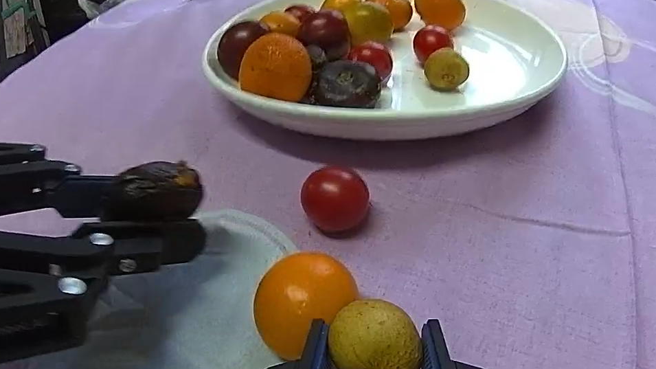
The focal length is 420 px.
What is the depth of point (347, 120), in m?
0.192
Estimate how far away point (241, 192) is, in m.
0.211
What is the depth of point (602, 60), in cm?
29.9
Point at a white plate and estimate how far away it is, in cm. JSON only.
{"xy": [517, 60], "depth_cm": 28.6}
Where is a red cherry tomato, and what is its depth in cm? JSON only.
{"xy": [334, 193], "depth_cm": 17.6}
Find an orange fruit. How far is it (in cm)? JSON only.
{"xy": [307, 286], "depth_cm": 13.7}
